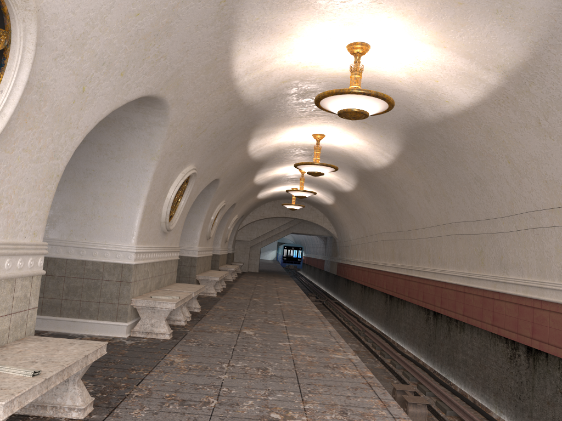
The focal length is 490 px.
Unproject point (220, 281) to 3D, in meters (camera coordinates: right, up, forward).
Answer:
(-1.79, -2.10, 14.37)

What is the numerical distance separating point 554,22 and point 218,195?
31.0 feet

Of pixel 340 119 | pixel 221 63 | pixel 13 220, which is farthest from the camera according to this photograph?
pixel 340 119

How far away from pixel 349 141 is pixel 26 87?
28.5ft

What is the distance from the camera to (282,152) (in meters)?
12.7

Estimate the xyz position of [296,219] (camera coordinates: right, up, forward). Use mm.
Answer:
(835, -501, 26935)

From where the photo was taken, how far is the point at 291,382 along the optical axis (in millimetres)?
4978

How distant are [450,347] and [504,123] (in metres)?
5.37

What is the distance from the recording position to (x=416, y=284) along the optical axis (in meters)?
12.2

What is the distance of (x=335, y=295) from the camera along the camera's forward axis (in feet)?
87.2

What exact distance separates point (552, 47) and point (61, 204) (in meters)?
6.09

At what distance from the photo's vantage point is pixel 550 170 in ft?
19.8

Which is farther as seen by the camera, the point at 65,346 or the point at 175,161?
the point at 175,161

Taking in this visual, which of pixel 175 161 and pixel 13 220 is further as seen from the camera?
pixel 175 161

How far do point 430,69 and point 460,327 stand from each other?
543cm

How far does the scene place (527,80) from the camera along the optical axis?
5385mm

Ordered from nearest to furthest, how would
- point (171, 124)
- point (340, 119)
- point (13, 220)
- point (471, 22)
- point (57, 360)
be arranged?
1. point (57, 360)
2. point (13, 220)
3. point (471, 22)
4. point (171, 124)
5. point (340, 119)

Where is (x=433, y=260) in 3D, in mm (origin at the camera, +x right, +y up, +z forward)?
(3460, -1141, 11056)

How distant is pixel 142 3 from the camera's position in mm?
3620

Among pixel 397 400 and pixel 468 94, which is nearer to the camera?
pixel 468 94

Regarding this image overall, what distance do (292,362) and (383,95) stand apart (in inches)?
133

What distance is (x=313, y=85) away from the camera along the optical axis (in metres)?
7.66

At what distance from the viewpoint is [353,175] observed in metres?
14.2
